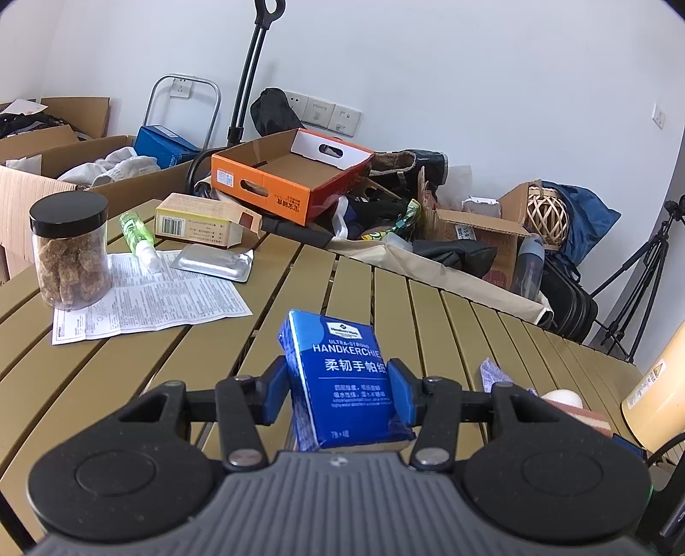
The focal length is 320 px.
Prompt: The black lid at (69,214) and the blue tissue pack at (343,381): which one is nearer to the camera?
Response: The blue tissue pack.

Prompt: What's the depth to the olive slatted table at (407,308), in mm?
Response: About 436 millimetres.

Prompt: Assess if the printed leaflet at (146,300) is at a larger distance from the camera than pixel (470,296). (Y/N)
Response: N.

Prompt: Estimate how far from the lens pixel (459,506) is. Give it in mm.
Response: About 44 millimetres.

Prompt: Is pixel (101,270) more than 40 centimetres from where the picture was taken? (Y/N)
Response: N.

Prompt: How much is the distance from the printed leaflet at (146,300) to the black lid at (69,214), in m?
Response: About 0.119 metres.

